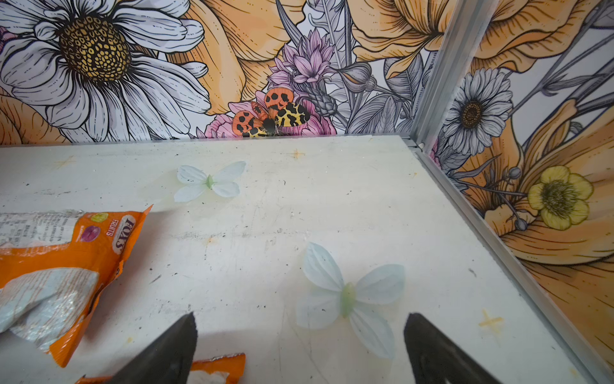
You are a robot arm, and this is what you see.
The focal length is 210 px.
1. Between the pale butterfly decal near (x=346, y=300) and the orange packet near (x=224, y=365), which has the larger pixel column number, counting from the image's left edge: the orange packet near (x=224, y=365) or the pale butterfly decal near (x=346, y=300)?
the pale butterfly decal
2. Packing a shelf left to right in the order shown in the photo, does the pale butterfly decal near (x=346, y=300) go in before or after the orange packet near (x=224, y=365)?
after
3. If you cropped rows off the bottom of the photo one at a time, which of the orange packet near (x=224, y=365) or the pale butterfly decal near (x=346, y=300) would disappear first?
the orange packet
